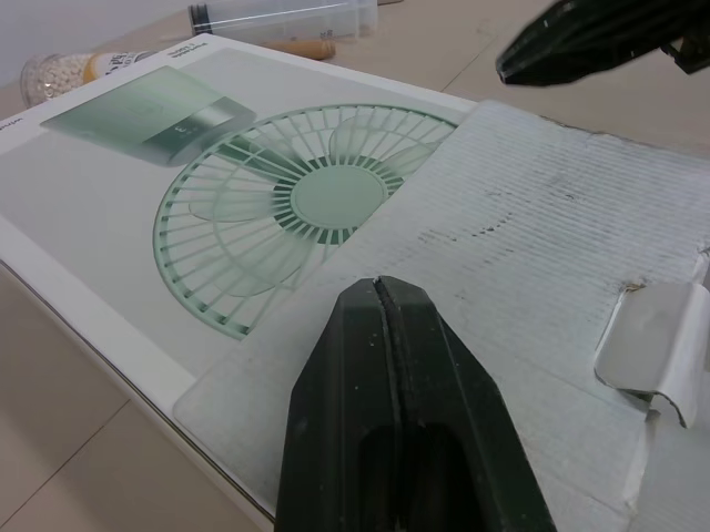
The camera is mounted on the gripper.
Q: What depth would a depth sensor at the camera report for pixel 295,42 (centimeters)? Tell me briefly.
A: Looks like 39.3 cm.
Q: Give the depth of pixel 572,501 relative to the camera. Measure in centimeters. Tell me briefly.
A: 7.6 cm.
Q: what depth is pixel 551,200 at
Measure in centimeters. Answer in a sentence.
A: It's about 12.9 cm away.
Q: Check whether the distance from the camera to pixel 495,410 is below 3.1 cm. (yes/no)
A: no
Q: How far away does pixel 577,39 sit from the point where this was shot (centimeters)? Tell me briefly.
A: 15.4 cm.
